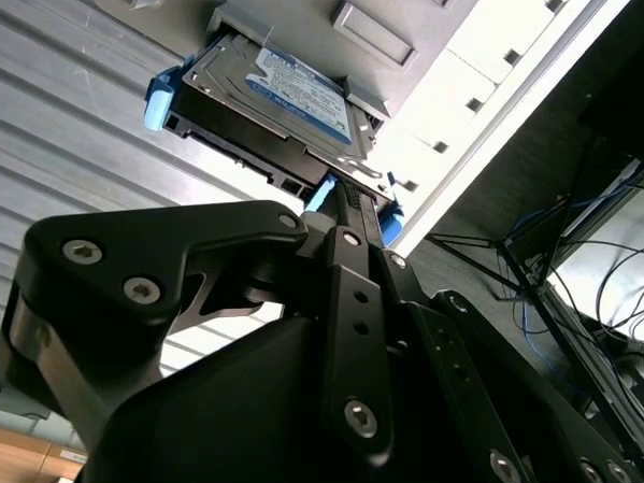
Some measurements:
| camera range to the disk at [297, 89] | 228mm |
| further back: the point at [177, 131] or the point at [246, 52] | The point at [246, 52] |
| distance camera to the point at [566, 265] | 1287mm |
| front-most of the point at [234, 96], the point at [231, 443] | The point at [231, 443] |
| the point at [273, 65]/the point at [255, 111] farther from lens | The point at [273, 65] |
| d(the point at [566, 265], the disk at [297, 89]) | 1308mm |
